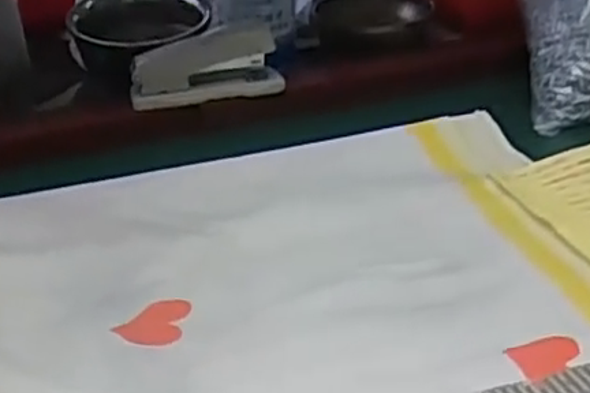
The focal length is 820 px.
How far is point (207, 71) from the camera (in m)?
0.654
